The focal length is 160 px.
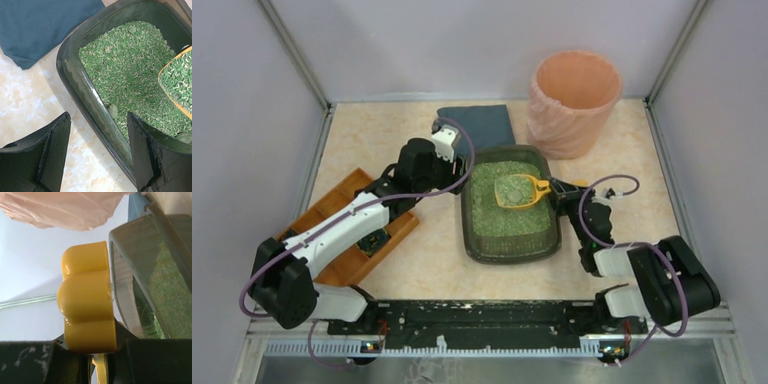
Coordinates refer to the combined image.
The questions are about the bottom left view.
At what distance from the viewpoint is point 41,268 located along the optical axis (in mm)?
799

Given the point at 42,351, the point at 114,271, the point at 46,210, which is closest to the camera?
the point at 42,351

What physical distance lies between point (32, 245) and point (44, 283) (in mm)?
298

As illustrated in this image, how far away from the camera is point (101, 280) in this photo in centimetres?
5.6

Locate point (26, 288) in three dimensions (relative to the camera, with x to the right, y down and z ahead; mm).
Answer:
(-401, 1, 932)

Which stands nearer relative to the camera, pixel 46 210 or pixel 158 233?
pixel 158 233

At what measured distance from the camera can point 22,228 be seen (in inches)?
23.01

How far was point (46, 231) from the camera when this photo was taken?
609 millimetres

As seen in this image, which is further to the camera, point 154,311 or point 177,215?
point 177,215

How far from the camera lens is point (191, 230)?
0.170m

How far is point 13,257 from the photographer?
27.94 inches

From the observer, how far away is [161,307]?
0.427 feet

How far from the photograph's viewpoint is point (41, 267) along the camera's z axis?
79.1 cm

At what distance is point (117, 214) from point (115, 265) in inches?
14.38

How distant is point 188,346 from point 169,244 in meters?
0.143

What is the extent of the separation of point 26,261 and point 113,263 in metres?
0.585

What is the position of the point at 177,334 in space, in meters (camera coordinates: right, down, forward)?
(0.062, 0.036, 0.115)

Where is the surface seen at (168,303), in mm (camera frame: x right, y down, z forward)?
(61, 13, 129)

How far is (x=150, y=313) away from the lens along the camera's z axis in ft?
1.191

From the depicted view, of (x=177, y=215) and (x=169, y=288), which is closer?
(x=169, y=288)

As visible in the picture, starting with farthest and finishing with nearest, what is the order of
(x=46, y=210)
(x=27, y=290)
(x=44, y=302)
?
(x=44, y=302)
(x=27, y=290)
(x=46, y=210)

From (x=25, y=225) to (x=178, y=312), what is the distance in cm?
60.8

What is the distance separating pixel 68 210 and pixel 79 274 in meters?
0.162
